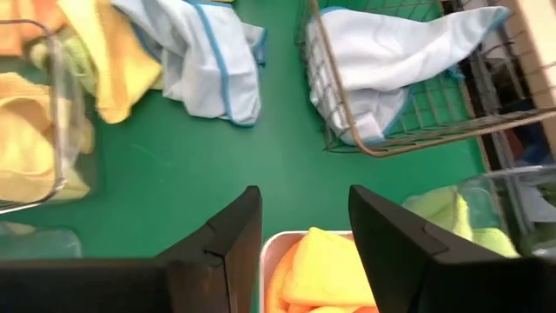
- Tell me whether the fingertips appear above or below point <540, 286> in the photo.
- In the photo, the fingertips are above point <540, 286>.
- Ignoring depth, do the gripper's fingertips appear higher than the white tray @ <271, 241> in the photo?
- Yes.
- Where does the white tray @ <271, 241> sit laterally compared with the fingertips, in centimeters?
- Should be 1.6 cm to the left.
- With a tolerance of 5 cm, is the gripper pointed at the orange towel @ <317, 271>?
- no
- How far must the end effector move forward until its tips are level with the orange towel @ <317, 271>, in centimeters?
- It's 9.7 cm.
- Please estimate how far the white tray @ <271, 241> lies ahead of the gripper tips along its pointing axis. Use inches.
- 4.7 in more.
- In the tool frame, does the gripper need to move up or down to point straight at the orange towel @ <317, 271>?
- You'd move down.
